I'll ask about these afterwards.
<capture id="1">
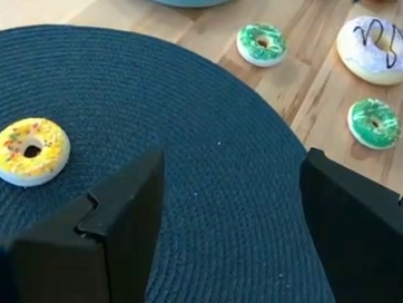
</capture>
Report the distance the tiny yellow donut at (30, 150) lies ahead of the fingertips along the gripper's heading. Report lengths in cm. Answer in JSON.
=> {"estimate_cm": 13.5}
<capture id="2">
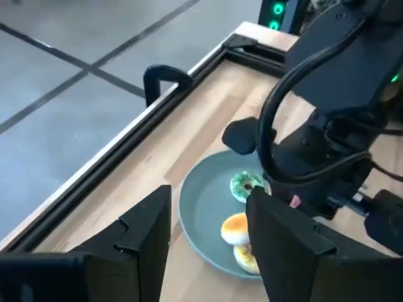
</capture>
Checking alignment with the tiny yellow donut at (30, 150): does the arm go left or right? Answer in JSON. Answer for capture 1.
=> {"estimate": "left"}
